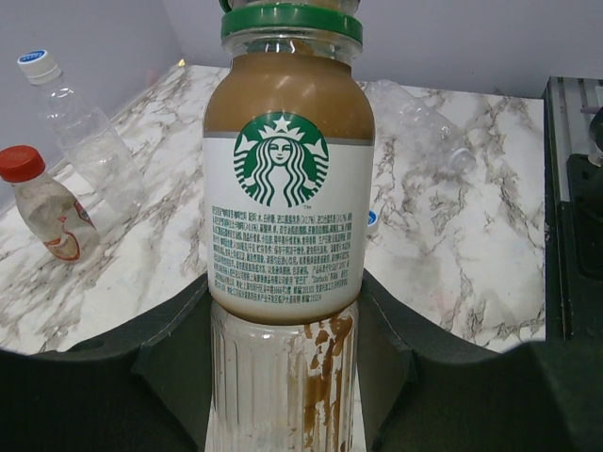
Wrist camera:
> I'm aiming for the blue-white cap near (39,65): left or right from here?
left
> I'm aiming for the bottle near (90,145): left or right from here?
left
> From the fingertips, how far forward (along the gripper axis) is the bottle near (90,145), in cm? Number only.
27.4
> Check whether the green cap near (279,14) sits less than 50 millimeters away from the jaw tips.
No
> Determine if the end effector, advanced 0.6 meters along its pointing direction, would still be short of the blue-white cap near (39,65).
No
